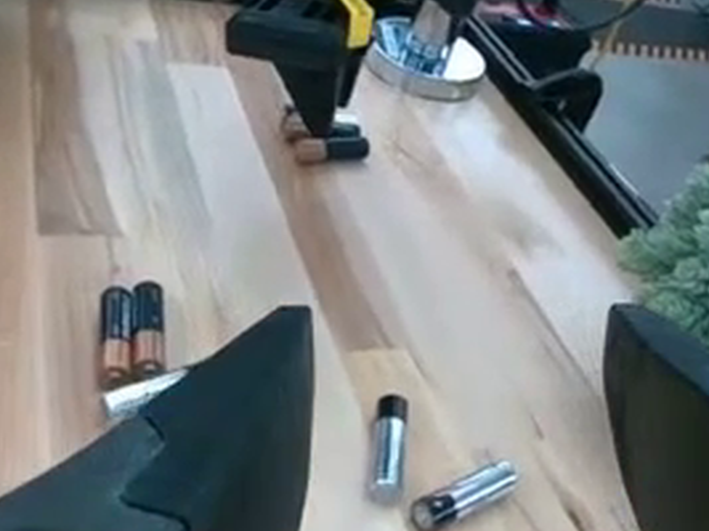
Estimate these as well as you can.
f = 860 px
Between the point at [253, 192] and the point at [431, 155], what's the distance? Report lengths in inches. Just the number. -> 5.7
Estimate the camera's range to the point at [532, 436]. Report lengths in inches. Just the number. -> 16.1
Kindly provide the distance between the point at [665, 102] and the point at [641, 17]. Report lengths in inches. Just the number. -> 32.4
What's the difference between how far the point at [641, 17] is and how far the point at [431, 155] is from the camera? Report lengths in inches. Just the number. -> 122.4
Work out how far the point at [160, 341] is from the camera's viewpoint. Report lengths in inches. Just the number. -> 15.0
Let me check the distance from the point at [160, 341] to the point at [96, 489]. Report lengths in inches. Just the number. -> 12.8
Find the distance between the point at [96, 489] and the camera. Report lengths in inches. Just the number. -> 2.5
Is the point at [253, 192] farther from the camera than the point at [665, 102], or is it the other way around? -> point at [665, 102]
